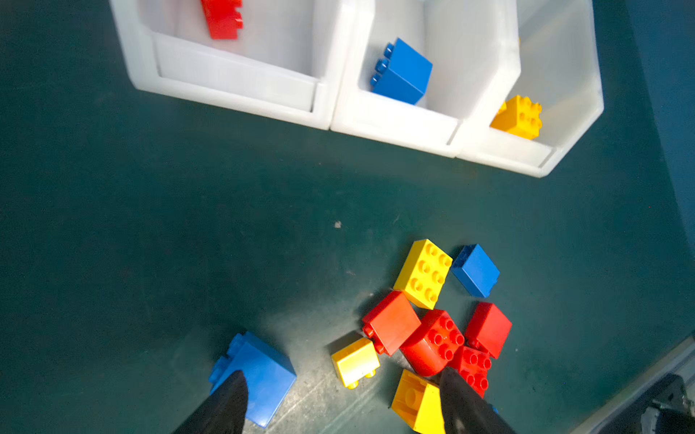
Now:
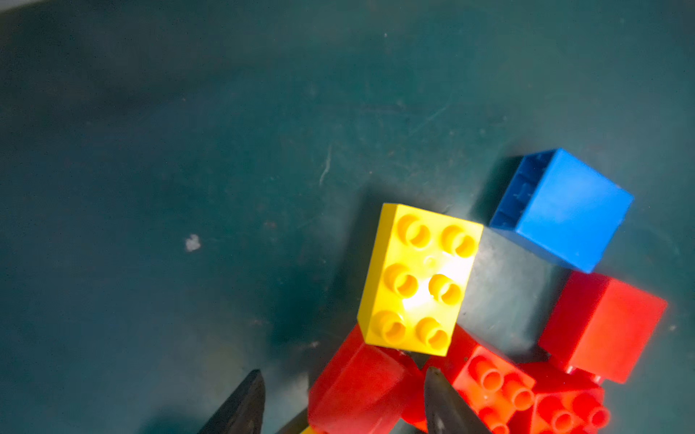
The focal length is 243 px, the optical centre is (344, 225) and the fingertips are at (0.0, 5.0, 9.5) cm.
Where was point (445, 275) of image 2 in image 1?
[438, 272]
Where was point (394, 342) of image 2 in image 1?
[417, 294]
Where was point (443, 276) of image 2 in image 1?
[438, 272]
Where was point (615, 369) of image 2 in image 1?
[493, 349]
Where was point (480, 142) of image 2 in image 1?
[450, 235]
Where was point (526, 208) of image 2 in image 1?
[465, 262]
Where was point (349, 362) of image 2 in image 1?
[396, 298]
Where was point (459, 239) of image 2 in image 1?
[445, 259]
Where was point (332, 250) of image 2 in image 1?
[390, 252]
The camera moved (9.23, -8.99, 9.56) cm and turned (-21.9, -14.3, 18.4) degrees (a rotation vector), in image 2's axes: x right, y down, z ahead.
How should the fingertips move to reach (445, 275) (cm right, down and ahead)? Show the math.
Same point in image 1: (438, 272)
Lens distortion: small
Corrected for the turn = (438, 272) rotated by (21.9, 14.3, -18.4) degrees = (516, 130)
Shift in y = 130 - 275 = -145 px
Pixels from centre = 130 - 225 = -95 px
Depth = (focal length * move down - pixels from centre * move ahead) / shift = (243 * (-8.99) - (-95) * 9.56) / (-145) = (-2184.57 - (-908.2)) / (-145) = -1276.37 / (-145) = 8.8 cm
Right of the camera = (x - centre x) * depth / focal length = (445 - 344) * 8.8 / 243 = 3.7 cm
Down from the camera = (y - centre y) * depth / focal length = (275 - 225) * 8.8 / 243 = 1.8 cm
From the fingertips = (right, down, depth) - fingertips = (3.7, 1.8, 8.8) - (0.0, 5.0, 9.5) = (3.7, -3.2, -0.7) cm
Is that point where the fingertips would close? no
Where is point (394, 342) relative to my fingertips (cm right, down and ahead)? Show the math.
Same point in image 1: (417, 294)
Lens distortion: small
Corrected for the turn = (417, 294) rotated by (21.9, 14.3, -18.4) degrees = (493, 163)
Shift in y = 163 - 342 = -179 px
Pixels from centre = 163 - 225 = -62 px
Depth = (focal length * move down - pixels from centre * move ahead) / shift = (243 * (-8.99) - (-62) * 9.56) / (-179) = (-2184.57 - (-592.72)) / (-179) = -1591.85 / (-179) = 8.9 cm
Right of the camera ~ 1.8 cm
Down from the camera ~ 4.0 cm
From the fingertips = (right, down, depth) - fingertips = (1.8, 4.0, 8.9) - (0.0, 5.0, 9.5) = (1.8, -1.0, -0.6) cm
Is that point where the fingertips would close? maybe
